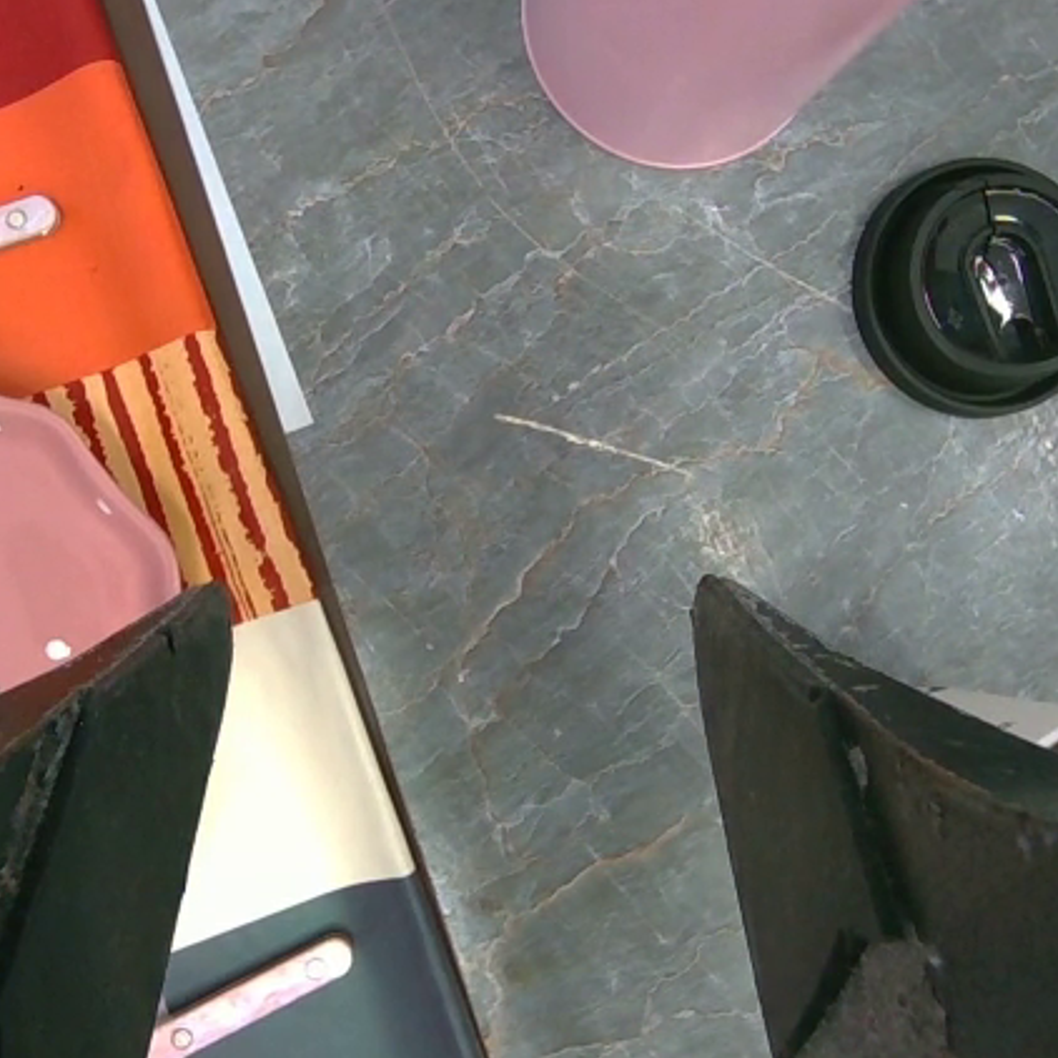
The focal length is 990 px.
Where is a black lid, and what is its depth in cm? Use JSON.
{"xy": [984, 269], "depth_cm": 32.3}
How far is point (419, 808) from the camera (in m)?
0.323
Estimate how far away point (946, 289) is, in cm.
32.1
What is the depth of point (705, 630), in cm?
14.2
